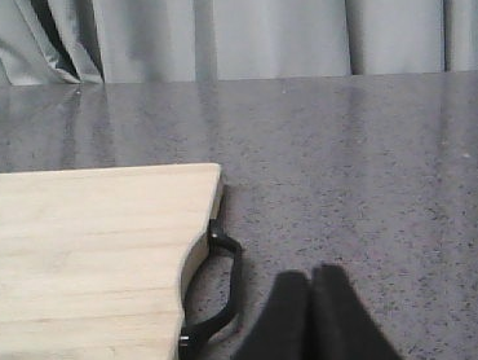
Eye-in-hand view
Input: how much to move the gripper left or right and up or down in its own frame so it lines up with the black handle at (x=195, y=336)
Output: Go 4.9 cm to the left and 9.7 cm down.
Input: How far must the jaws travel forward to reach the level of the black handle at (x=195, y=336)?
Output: About 12.1 cm along the axis.
